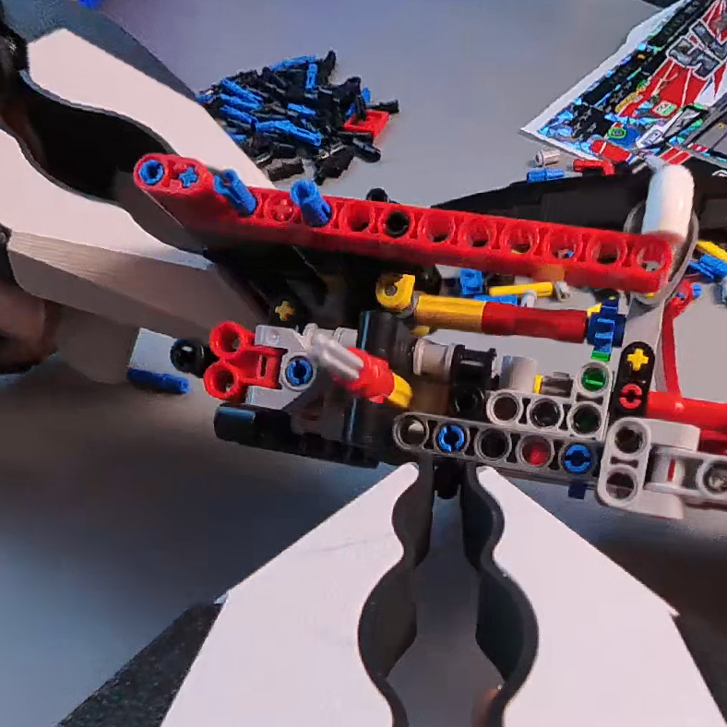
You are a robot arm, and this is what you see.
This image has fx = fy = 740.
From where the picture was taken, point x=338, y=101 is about 0.395 m away.
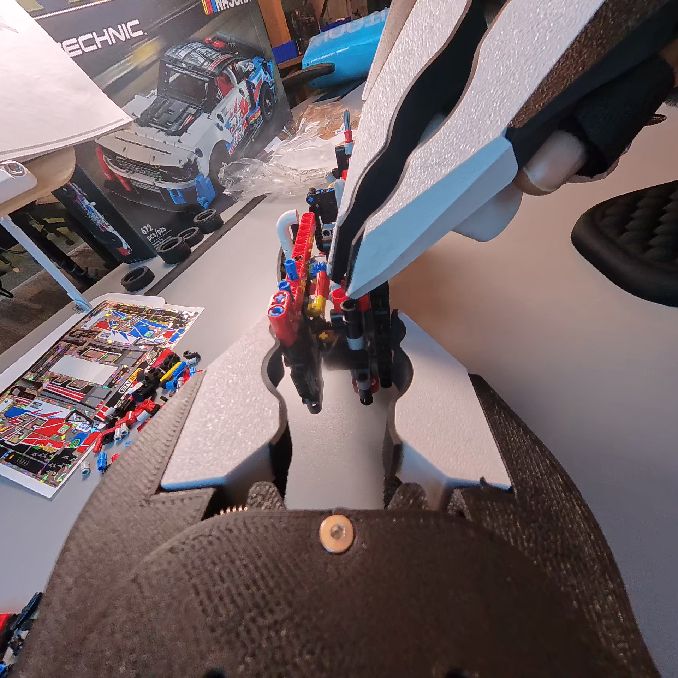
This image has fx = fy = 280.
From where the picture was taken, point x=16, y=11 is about 0.280 m away.
